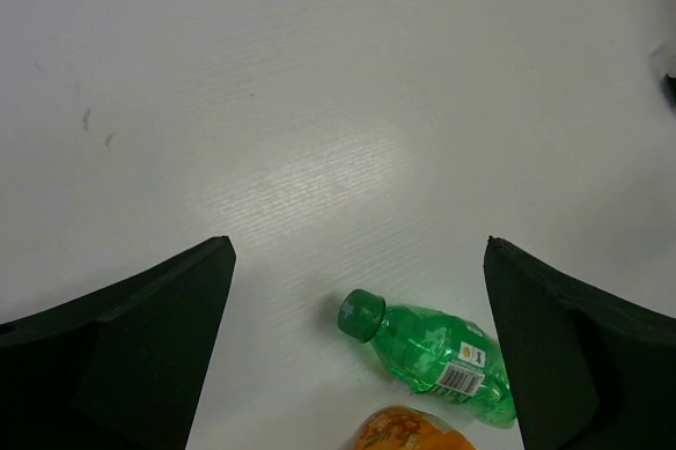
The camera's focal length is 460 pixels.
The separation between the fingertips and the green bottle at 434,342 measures 16.5 cm.
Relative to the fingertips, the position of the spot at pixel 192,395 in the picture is lower.
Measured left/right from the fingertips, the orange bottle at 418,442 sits 3.4 cm right.
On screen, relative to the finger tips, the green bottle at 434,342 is lower.
